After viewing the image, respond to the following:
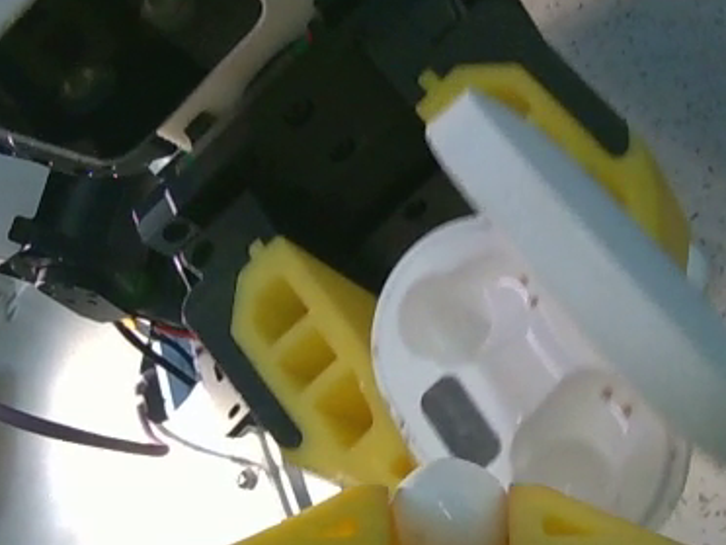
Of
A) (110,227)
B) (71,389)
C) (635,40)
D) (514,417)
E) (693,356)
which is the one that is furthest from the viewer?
(71,389)

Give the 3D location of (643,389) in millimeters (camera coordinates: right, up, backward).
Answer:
(31, -13, -81)

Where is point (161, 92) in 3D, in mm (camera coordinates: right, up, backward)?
(-33, 30, -130)

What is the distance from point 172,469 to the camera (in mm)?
501

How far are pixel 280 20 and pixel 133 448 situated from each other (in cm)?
29.0

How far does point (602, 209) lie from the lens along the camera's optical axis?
9.0cm

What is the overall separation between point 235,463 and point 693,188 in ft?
0.979

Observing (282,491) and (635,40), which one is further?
(282,491)

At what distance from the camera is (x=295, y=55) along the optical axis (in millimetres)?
159

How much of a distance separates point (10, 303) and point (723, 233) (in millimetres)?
699

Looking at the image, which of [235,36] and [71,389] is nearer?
[235,36]

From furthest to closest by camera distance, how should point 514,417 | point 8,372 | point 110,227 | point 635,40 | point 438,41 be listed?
point 8,372 > point 110,227 > point 635,40 > point 438,41 > point 514,417

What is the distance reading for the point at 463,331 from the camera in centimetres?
12.4

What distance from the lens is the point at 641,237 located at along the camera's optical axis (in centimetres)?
9.0

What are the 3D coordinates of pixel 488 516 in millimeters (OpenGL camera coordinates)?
(14, -27, -85)

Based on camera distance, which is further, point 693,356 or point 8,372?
point 8,372

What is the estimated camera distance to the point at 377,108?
0.545 ft

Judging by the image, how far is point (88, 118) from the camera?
0.125 metres

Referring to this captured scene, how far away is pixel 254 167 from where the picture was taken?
163 millimetres

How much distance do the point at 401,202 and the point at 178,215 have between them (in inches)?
2.07

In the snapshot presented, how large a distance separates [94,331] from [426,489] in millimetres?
606

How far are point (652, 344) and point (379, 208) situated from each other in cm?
10.9

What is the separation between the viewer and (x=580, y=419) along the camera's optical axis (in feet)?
0.356
